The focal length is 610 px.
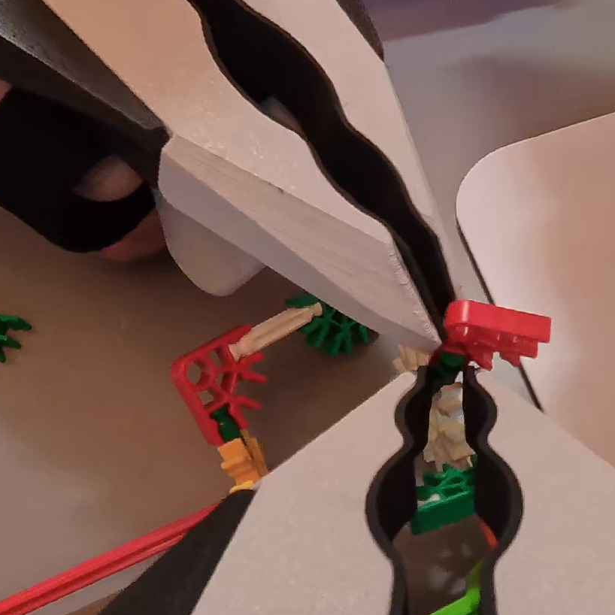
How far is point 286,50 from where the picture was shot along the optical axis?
0.152 meters

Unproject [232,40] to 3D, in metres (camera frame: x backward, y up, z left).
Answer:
(-0.156, 0.055, 0.012)

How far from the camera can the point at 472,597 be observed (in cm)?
14.2

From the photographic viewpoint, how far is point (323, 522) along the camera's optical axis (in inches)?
3.33

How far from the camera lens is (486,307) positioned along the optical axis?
0.130 m

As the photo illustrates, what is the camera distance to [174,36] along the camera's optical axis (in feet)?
0.451

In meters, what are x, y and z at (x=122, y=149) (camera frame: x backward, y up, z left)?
(-0.134, 0.027, 0.031)

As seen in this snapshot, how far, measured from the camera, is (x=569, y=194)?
0.699ft

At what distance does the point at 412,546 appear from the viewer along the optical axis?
160mm

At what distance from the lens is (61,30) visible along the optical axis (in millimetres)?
129

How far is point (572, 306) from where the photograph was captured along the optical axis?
0.187 meters
